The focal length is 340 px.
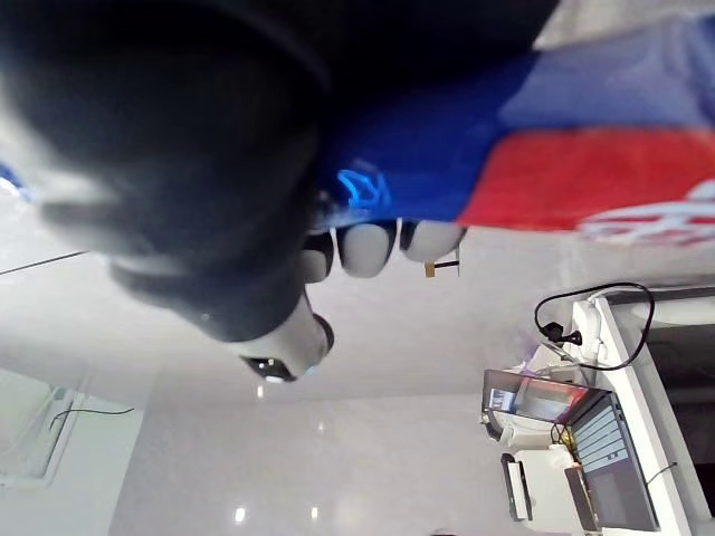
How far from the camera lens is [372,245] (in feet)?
0.396

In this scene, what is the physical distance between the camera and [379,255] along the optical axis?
127 mm

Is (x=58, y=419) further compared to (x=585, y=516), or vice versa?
(x=58, y=419)

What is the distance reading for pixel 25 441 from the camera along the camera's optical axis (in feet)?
5.896

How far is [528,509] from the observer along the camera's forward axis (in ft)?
2.981

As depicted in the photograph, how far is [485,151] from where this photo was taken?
0.064 m

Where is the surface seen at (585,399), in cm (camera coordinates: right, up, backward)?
(50.3, -25.2, -70.9)

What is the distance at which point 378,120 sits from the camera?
6.7cm

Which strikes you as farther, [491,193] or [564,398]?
[564,398]

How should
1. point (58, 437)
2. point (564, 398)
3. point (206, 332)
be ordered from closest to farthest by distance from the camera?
point (206, 332)
point (564, 398)
point (58, 437)

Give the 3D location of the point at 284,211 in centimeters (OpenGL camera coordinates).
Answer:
(-1.2, 1.3, -6.6)

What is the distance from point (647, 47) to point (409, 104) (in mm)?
39

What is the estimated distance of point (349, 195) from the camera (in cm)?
7.8

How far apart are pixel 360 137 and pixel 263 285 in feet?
0.124

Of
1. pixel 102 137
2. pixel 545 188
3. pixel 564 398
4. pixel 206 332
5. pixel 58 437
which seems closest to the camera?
pixel 102 137

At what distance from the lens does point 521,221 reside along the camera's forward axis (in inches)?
2.88

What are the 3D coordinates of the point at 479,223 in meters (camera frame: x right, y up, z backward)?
(0.030, 0.013, -0.077)

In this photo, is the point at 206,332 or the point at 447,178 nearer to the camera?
the point at 447,178

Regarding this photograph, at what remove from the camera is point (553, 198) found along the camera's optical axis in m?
0.062

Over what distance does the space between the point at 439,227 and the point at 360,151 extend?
0.053m

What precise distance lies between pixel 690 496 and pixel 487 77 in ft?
2.656

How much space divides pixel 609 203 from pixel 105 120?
0.081m
